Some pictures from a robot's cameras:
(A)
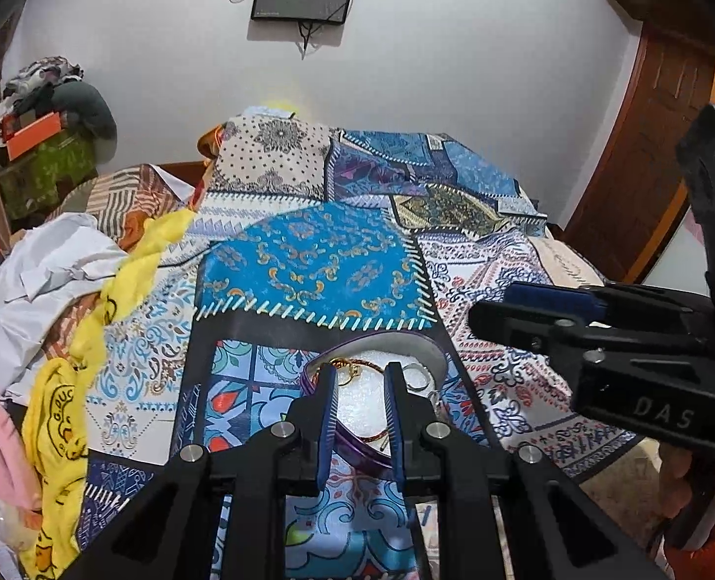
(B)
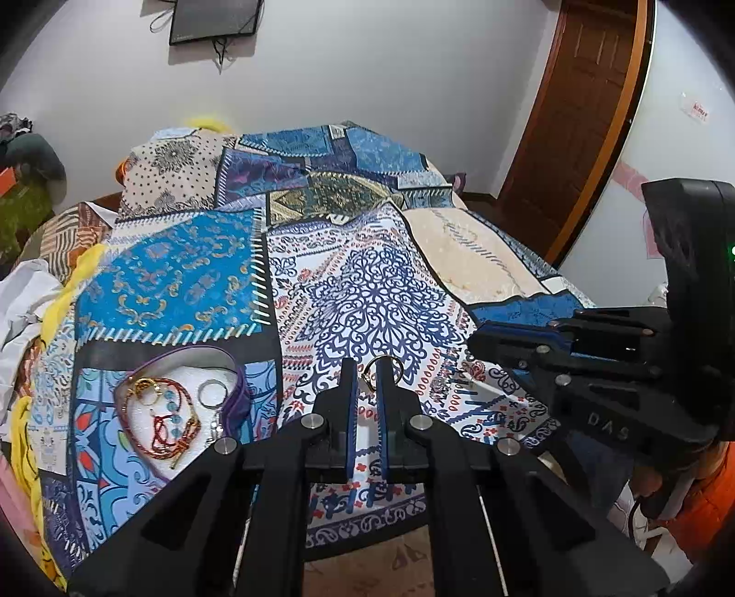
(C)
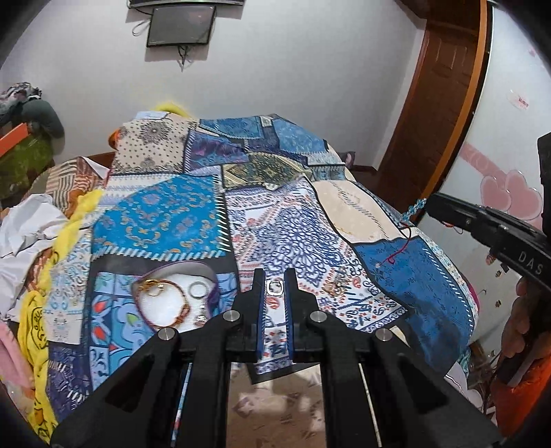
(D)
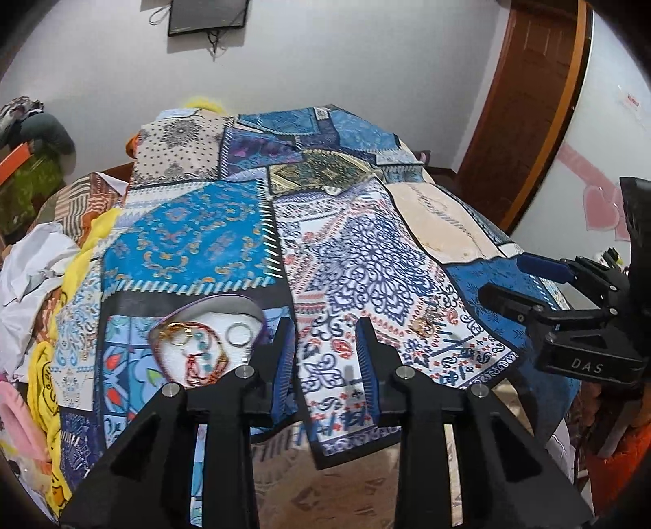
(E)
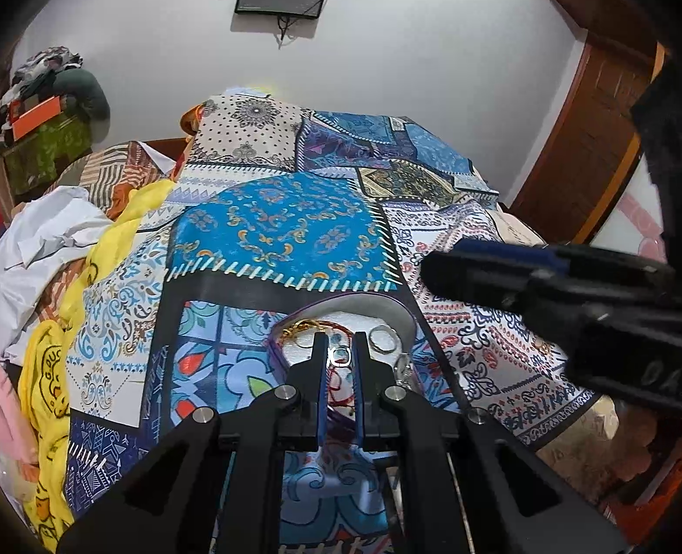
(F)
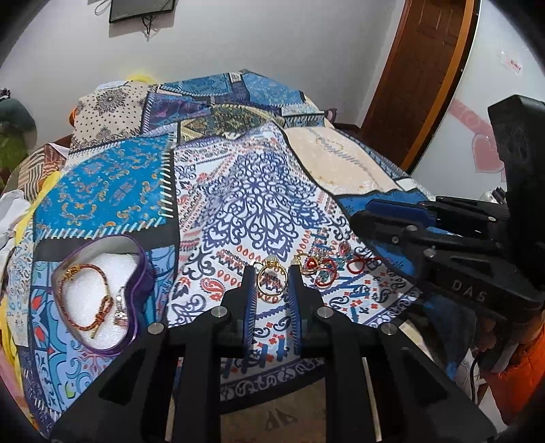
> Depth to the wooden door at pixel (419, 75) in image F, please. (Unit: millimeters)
1131 mm.
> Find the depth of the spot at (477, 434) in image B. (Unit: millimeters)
144 mm.
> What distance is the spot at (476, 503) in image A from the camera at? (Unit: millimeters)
50 mm.
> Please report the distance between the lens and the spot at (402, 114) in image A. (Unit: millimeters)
1329 mm.
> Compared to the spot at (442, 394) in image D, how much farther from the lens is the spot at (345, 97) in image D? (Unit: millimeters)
1252 mm.
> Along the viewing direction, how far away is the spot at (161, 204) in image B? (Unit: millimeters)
409 mm.
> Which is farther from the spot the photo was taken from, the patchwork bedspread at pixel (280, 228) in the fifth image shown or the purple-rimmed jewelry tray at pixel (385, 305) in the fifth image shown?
The patchwork bedspread.
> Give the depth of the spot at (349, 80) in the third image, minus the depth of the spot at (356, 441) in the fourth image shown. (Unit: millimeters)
1308 mm.
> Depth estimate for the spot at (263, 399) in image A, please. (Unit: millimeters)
188 mm.
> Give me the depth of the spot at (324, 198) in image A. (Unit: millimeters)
536 mm.
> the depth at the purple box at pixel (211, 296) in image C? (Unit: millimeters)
205 mm.
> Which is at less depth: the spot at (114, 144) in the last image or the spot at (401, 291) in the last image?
The spot at (401, 291) in the last image.
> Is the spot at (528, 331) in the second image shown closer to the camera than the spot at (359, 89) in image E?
Yep.
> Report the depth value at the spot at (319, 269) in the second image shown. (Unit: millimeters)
272 mm.
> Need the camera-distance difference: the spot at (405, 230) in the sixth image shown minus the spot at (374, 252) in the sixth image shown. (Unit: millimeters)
-59 mm.
